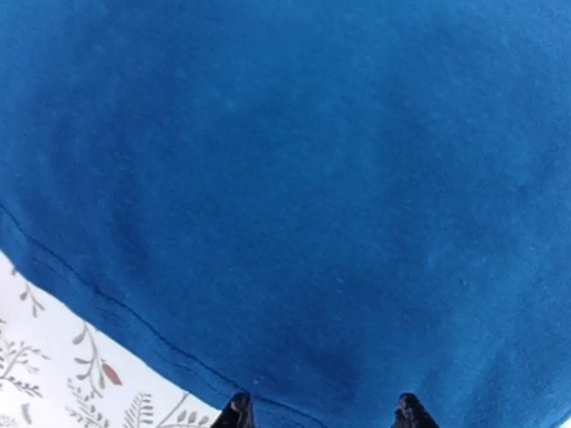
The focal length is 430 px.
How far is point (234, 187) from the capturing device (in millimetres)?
108

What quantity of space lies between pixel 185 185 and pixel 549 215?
3.58 inches

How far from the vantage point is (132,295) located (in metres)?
0.133

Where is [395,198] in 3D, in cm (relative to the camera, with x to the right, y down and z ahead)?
(2.5, -0.3, 9.8)

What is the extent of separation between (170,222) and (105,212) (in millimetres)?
23

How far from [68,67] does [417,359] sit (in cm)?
12.7

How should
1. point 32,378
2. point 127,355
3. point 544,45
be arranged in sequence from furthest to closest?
point 32,378 → point 127,355 → point 544,45

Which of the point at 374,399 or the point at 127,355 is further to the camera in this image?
the point at 127,355

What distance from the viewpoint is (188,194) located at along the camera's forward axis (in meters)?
0.113

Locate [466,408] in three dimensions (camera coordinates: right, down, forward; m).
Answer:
(0.052, 0.058, 0.111)

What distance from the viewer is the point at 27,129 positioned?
0.402 feet

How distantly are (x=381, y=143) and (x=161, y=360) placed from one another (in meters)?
0.103

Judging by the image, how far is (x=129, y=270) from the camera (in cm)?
12.9

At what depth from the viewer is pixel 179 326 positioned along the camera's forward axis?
5.16 inches

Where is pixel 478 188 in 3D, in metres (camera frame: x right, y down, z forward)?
(0.043, -0.005, 0.092)

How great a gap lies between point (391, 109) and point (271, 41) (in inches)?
1.21

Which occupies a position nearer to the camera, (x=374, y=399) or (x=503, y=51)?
(x=503, y=51)

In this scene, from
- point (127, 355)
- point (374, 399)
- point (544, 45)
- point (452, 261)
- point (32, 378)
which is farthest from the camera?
point (32, 378)

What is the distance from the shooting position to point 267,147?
4.03 inches

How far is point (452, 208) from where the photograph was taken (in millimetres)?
95

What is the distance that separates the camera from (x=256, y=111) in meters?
0.100

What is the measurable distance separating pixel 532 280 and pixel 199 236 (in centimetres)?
8.7

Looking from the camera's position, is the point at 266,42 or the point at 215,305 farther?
the point at 215,305
